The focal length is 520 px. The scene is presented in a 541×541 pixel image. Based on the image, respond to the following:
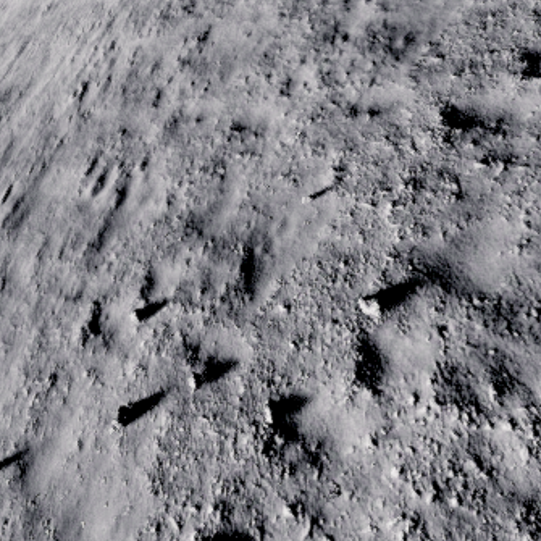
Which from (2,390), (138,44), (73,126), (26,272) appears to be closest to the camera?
(2,390)

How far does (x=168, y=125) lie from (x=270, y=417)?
7.59m

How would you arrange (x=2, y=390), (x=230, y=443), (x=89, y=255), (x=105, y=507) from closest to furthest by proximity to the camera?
(x=230, y=443) < (x=105, y=507) < (x=2, y=390) < (x=89, y=255)

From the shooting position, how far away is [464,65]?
6848mm

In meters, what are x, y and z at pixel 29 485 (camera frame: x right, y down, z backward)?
(-3.08, 2.79, -6.58)

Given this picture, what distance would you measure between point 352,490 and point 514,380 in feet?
5.34

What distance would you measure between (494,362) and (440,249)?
1.44 metres

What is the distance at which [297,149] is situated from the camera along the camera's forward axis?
7809 mm

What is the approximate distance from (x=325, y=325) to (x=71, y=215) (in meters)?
7.41

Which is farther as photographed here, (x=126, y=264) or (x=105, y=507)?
(x=126, y=264)

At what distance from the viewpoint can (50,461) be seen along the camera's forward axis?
6646mm

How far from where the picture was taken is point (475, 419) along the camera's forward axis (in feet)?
13.2

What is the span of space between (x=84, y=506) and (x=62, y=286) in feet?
15.0

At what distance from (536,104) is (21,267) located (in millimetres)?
9677

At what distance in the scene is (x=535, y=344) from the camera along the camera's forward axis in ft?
13.5

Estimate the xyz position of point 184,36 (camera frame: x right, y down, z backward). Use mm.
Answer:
(-2046, -5633, -13474)

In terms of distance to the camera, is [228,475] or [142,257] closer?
[228,475]

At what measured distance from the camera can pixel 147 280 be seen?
313 inches

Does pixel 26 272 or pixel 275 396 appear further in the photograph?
pixel 26 272

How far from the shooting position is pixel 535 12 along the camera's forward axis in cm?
671

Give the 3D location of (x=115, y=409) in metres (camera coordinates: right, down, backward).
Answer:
(-1.96, 1.80, -6.57)

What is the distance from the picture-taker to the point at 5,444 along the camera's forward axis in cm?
742

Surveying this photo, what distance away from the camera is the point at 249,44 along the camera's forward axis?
11.0 m
